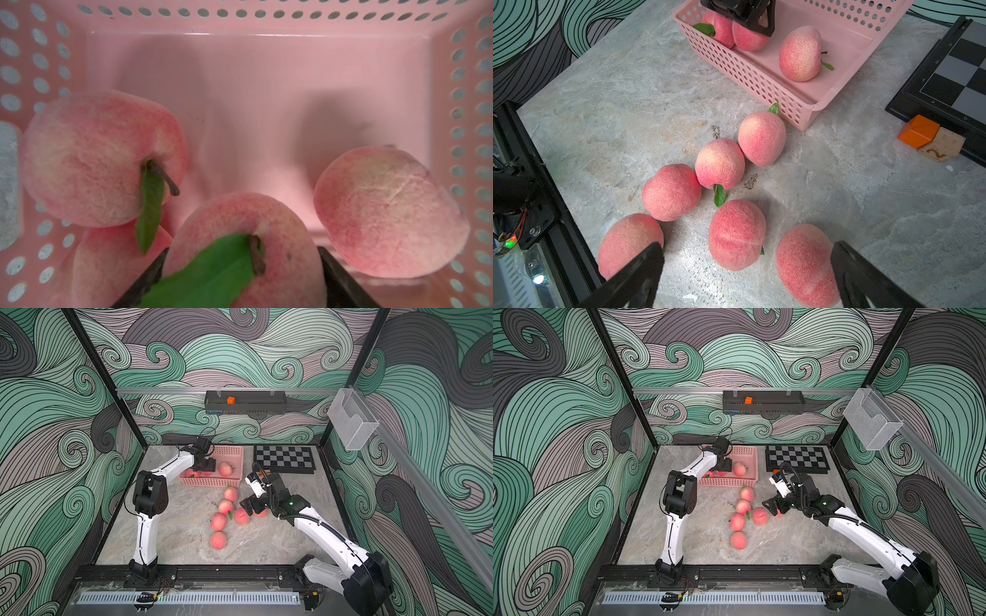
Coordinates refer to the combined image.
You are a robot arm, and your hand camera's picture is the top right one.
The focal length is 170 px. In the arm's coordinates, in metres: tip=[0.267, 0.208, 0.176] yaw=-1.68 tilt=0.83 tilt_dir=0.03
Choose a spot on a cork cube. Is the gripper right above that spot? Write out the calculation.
Cork cube: at (941, 145)
Spot straight below the gripper: (758, 235)
Offset right in the image ≈ 0.246 m
Offset up in the image ≈ 0.106 m
Image right, in the arm's axes = (cos(yaw), sin(yaw)) = (cos(-1.68), sin(-1.68)) = (-0.109, -0.994)
Image up, in the arm's axes = (-sin(yaw), cos(yaw)) = (0.994, -0.109)
Move = offset right × image right + offset up × image up = 0.246 × (-0.109, -0.994) + 0.106 × (0.994, -0.109) = (0.079, -0.256) m
New position = tip + move = (0.267, 0.208) + (0.079, -0.256) = (0.346, -0.048) m
Length of the move = √(0.079² + (-0.256)²) = 0.268 m
Lined up (within 0.02 m)? 0.268 ≥ 0.02, so no
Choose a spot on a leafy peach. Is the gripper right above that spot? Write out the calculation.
Leafy peach: at (748, 35)
Spot straight below the gripper: (758, 235)
Offset right in the image ≈ -0.009 m
Offset up in the image ≈ 0.307 m
Image right, in the arm's axes = (cos(yaw), sin(yaw)) = (cos(-1.68), sin(-1.68)) = (-0.109, -0.994)
Image up, in the arm's axes = (-sin(yaw), cos(yaw)) = (0.994, -0.109)
Move = offset right × image right + offset up × image up = -0.009 × (-0.109, -0.994) + 0.307 × (0.994, -0.109) = (0.306, -0.025) m
New position = tip + move = (0.267, 0.208) + (0.306, -0.025) = (0.573, 0.183) m
Length of the move = √(0.306² + (-0.025)²) = 0.307 m
Lined up (within 0.02 m)? 0.307 ≥ 0.02, so no
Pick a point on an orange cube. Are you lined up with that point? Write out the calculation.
Orange cube: at (920, 130)
Spot straight below the gripper: (758, 235)
Offset right in the image ≈ 0.227 m
Offset up in the image ≈ 0.129 m
Image right, in the arm's axes = (cos(yaw), sin(yaw)) = (cos(-1.68), sin(-1.68)) = (-0.109, -0.994)
Image up, in the arm's axes = (-sin(yaw), cos(yaw)) = (0.994, -0.109)
Move = offset right × image right + offset up × image up = 0.227 × (-0.109, -0.994) + 0.129 × (0.994, -0.109) = (0.103, -0.240) m
New position = tip + move = (0.267, 0.208) + (0.103, -0.240) = (0.370, -0.032) m
Length of the move = √(0.103² + (-0.240)²) = 0.261 m
Lined up (within 0.02 m)? 0.261 ≥ 0.02, so no
